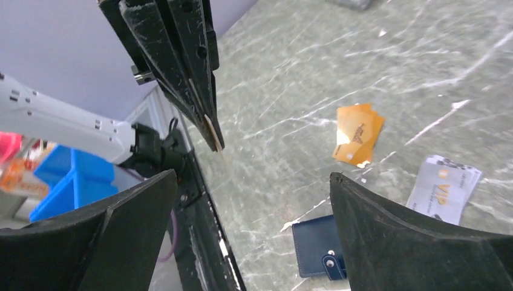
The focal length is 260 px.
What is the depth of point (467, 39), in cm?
37.8
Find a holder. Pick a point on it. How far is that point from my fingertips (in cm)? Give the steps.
Where the fingertips would meet: at (251, 177), depth ~ 14.9 cm
Holder: at (315, 245), depth ~ 38.2 cm
Forward = object depth - fingertip depth = 38.2 - 14.9 = 23.3 cm
Right of the fingertips ~ 8.5 cm
Down from the fingertips ~ 12.9 cm
Total distance = sqrt(forward**2 + right**2 + down**2) = sqrt(23.3**2 + 8.5**2 + 12.9**2) = 28.0 cm
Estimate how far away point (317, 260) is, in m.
0.37
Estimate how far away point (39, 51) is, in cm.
57.3
